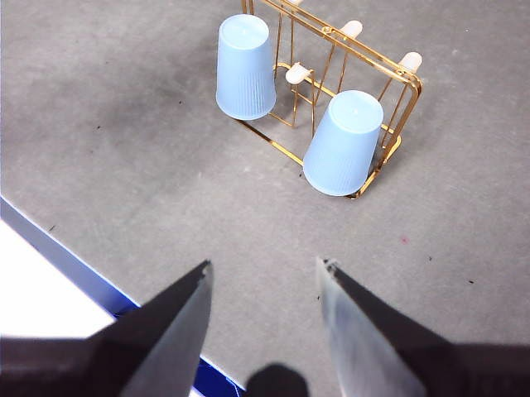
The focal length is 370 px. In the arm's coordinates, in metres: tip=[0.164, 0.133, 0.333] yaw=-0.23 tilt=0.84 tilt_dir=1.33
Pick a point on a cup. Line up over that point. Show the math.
Cup: at (245, 95)
Where the gripper would land: (262, 350)
Offset right in the picture ~ -0.028 m
Offset up in the picture ~ 0.278 m
Picture right, in the arm's axes = (cos(yaw), sin(yaw)) = (cos(-0.23), sin(-0.23)) = (0.974, -0.228)
Picture up, in the arm's axes = (-sin(yaw), cos(yaw)) = (0.228, 0.974)
Move = offset right * picture right + offset up * picture up = -0.028 * (0.974, -0.228) + 0.278 * (0.228, 0.974) = (0.036, 0.277) m
Target = tip + move = (0.164, 0.133) + (0.036, 0.277) = (0.200, 0.410) m
Length of the move = sqrt(0.036**2 + 0.277**2) = 0.279 m
Lined up before moving (within 0.02 m)? 0.279 >= 0.02, so no
